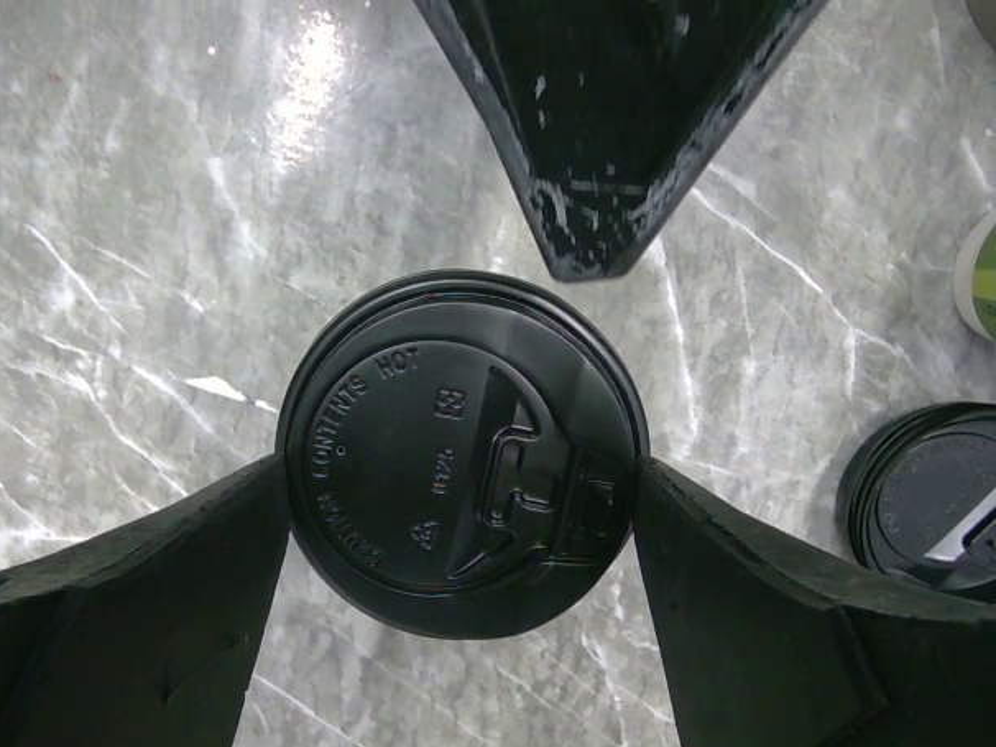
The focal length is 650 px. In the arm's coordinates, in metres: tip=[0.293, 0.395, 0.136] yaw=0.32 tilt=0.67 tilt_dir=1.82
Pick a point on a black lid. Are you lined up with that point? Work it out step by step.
Black lid: at (461, 436)
Going straight down, the gripper lands at: (459, 471)
Gap right in the image ~ 0.000 m
Gap up in the image ~ 0.009 m
Image right, in the arm's axes = (cos(yaw), sin(yaw)) = (cos(0.32), sin(0.32)) = (0.949, 0.315)
Image up, in the arm's axes = (-sin(yaw), cos(yaw)) = (-0.315, 0.949)
Move = gap right * image right + gap up * image up = 0.000 * (0.949, 0.315) + 0.009 * (-0.315, 0.949) = (-0.003, 0.009) m
Target = tip + move = (0.293, 0.395) + (-0.003, 0.009) = (0.290, 0.404) m
Distance to move = sqrt((-0.003)**2 + 0.009**2) = 0.009 m
Lined up (within 0.02 m)? 0.009 < 0.02, so yes
